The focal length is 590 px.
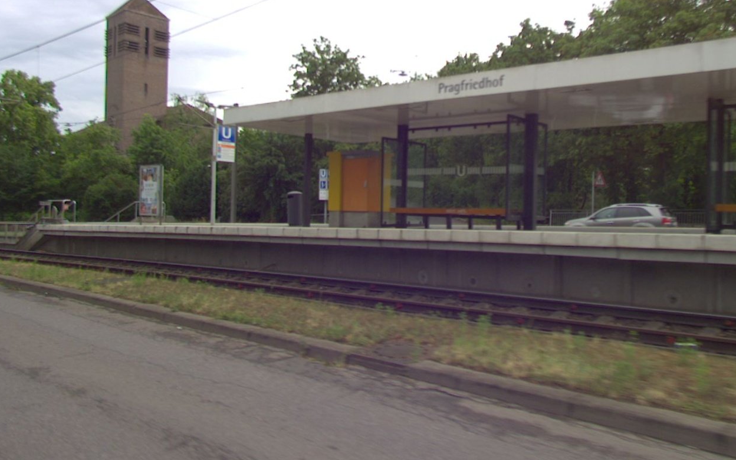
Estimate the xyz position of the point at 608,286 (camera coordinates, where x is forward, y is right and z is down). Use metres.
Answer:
(9.29, 3.88, 0.88)

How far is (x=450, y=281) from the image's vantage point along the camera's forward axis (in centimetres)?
1146

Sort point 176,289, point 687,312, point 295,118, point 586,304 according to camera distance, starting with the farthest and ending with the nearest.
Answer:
1. point 295,118
2. point 176,289
3. point 586,304
4. point 687,312

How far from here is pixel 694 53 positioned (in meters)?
8.05

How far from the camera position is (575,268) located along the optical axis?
9.67 m

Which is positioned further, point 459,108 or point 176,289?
point 459,108

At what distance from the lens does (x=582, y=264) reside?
378 inches

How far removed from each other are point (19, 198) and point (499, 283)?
69181 millimetres

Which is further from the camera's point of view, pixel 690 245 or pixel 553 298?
pixel 553 298

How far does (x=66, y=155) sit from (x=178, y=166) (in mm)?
14163

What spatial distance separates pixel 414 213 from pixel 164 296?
612cm

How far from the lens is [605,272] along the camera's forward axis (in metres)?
9.31

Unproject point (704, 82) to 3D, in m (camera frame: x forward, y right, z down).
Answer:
(8.98, 5.37, -2.28)

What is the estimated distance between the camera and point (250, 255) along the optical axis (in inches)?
623

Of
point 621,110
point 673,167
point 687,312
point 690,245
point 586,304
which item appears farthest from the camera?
point 673,167

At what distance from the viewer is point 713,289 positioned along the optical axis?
824 cm

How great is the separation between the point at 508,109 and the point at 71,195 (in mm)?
68733

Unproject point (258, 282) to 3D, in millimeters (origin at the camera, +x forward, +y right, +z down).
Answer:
(13240, -2405, 1103)

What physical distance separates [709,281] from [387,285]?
610cm

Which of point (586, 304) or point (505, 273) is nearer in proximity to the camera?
point (586, 304)

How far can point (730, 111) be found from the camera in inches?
391

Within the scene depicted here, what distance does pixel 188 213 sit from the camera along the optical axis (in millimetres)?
52057

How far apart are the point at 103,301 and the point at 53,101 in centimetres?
8175
